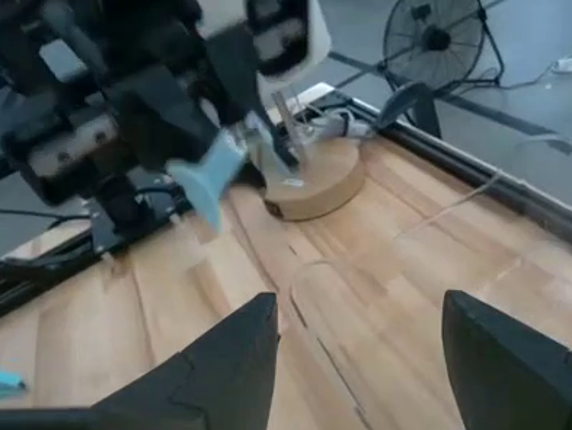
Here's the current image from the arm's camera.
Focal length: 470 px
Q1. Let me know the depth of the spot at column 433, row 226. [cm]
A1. Approx. 49.3 cm.

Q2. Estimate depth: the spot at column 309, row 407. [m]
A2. Approx. 0.385 m.

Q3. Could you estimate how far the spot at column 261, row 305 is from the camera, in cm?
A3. Approx. 9.7 cm.

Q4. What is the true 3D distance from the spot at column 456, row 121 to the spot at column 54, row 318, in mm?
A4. Approx. 2046 mm.

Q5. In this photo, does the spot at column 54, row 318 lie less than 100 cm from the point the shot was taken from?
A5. Yes.

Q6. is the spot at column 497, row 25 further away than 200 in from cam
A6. No.

